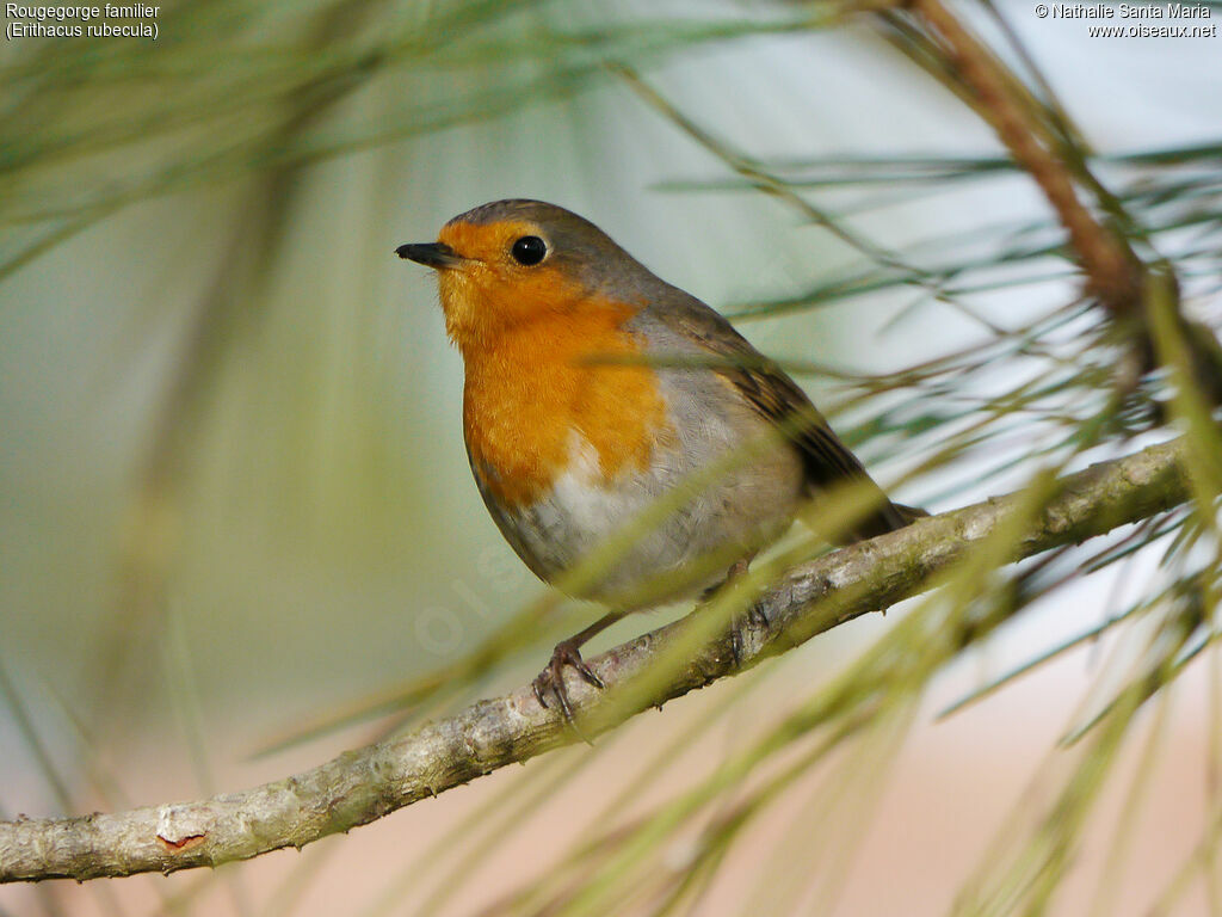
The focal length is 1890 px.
Question: I want to know how far the robin is from the camera. In centimeters, please.
Answer: 35.0 centimeters, roughly.

Question: I want to know how far the surface at 217,571 is from the camera. In centimeters, please.
Answer: 34.7 centimeters, roughly.

Question: I want to know how far the surface at 623,307 is from the camera. In centimeters, please.
Answer: 38.6 centimeters, roughly.

